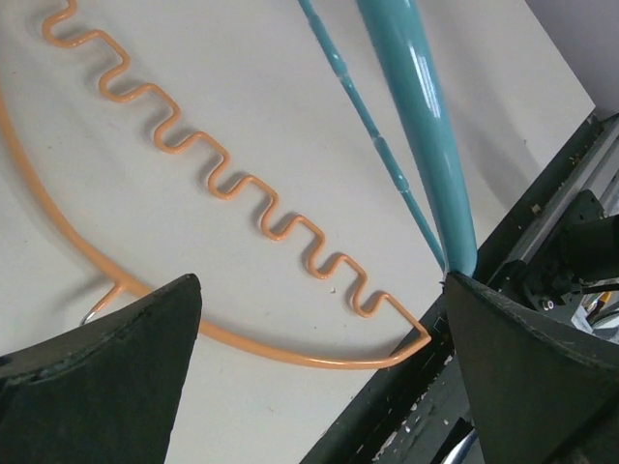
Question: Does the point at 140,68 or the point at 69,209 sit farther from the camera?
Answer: The point at 140,68

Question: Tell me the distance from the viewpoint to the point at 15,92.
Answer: 0.268 meters

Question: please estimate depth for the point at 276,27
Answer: 0.369 meters

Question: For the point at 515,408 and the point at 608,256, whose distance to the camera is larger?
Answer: The point at 608,256

